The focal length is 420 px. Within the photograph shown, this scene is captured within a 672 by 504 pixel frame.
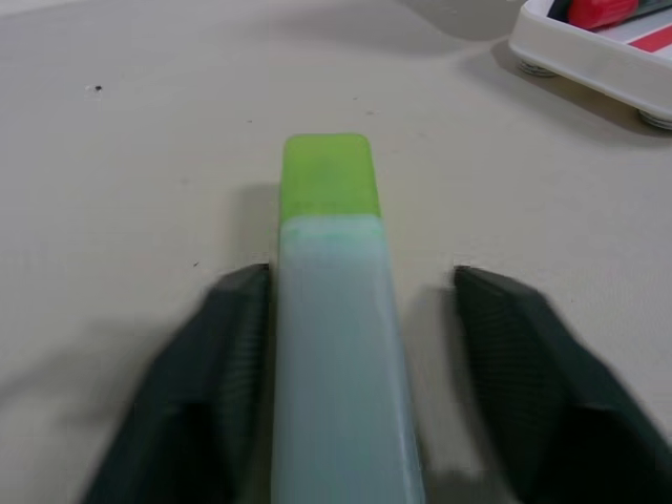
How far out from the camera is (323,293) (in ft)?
0.275

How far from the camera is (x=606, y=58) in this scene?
6.02 inches

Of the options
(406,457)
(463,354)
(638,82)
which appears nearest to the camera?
(406,457)

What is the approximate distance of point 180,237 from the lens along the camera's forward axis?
0.122 metres

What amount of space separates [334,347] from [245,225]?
6.0 cm

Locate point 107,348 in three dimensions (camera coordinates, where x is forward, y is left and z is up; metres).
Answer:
(0.098, 0.054, -0.022)

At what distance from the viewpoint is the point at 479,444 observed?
8.2cm

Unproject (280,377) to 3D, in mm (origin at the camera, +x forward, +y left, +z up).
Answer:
(78, 10, -23)

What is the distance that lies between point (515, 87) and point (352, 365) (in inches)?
6.39

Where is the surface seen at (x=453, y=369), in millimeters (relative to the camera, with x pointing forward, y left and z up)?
(93, -26, -26)

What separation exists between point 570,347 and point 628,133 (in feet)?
0.448

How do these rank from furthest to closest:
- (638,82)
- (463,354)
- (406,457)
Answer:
(638,82), (463,354), (406,457)

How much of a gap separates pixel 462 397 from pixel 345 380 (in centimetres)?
3.0

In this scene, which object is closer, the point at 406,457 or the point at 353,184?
the point at 406,457

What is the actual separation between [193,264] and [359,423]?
0.223 ft

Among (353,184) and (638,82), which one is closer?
(353,184)

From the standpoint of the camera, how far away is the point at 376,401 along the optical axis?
71mm

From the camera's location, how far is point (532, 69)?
18.8 centimetres

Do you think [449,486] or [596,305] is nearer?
[449,486]

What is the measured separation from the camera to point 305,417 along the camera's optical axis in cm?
7.1

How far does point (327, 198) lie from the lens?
9.7 cm

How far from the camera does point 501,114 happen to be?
0.554 feet

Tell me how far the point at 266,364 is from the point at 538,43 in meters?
0.171
